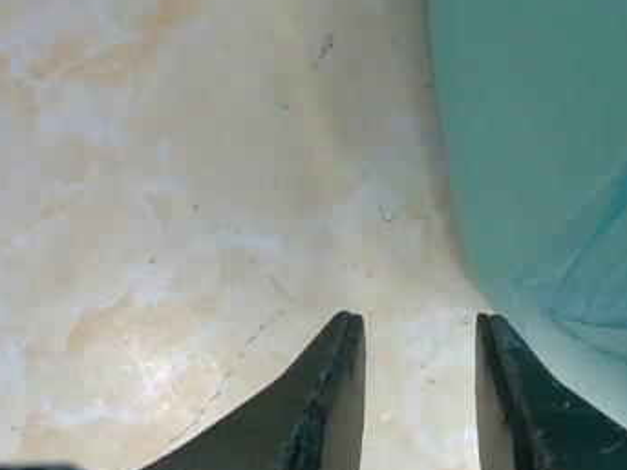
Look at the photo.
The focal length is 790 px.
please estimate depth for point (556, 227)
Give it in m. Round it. 0.20
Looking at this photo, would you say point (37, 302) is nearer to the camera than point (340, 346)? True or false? False
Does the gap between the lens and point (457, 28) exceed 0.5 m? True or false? False
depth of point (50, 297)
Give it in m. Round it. 0.22
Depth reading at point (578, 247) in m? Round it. 0.19
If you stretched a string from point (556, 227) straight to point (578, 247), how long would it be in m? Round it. 0.01
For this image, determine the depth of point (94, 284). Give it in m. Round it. 0.22
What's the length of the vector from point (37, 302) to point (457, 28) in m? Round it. 0.14
